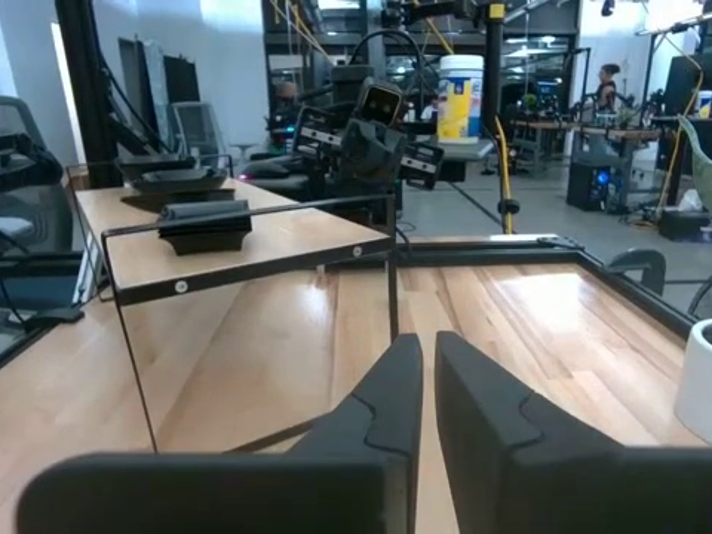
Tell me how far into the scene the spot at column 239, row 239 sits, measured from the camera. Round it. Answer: 14 in
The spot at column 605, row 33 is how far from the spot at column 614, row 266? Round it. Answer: 182 in
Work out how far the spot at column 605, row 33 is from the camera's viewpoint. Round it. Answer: 169 in
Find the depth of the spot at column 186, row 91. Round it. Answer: 205 in
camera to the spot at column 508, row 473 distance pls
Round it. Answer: 2 in
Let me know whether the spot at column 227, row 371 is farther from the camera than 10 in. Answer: Yes
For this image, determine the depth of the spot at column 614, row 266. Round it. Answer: 26 in
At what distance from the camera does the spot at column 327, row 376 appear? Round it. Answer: 18 in
